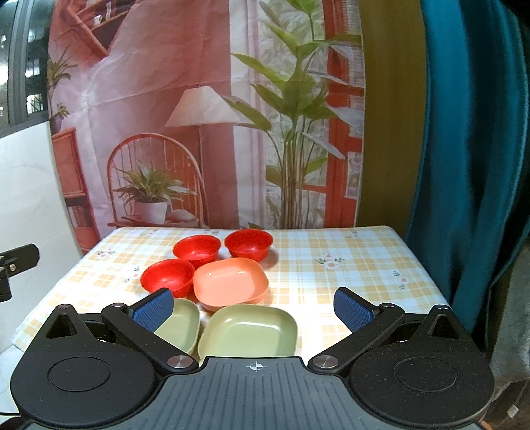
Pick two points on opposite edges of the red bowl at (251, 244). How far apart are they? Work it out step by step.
Real size ≈ 11.2 cm
Opposite edges: (225, 239), (269, 247)
Size in the image = √((269 − 225)² + (247 − 239)²) = 45 px
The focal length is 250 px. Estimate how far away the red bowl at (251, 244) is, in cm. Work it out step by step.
Distance = focal length × real size ÷ size in the image = 250 × 11.2 ÷ 45 = 62.2 cm
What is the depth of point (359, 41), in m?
0.52
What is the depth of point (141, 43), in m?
0.59
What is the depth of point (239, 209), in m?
0.84
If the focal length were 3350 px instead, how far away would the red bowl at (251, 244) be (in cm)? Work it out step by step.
Distance = focal length × real size ÷ size in the image = 3350 × 11.2 ÷ 45 = 833.8 cm
